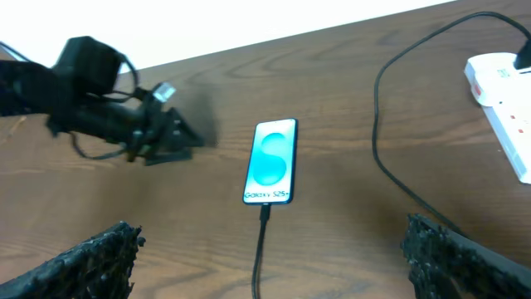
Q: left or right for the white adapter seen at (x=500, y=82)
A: right
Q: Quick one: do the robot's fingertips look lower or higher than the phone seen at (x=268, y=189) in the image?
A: lower
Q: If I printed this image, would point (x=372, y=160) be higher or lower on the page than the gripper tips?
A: higher
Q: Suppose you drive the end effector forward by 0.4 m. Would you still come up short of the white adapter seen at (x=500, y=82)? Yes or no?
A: no
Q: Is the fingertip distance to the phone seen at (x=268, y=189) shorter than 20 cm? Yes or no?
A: no
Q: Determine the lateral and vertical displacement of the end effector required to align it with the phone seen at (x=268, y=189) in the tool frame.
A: right by 0.006 m, down by 0.150 m
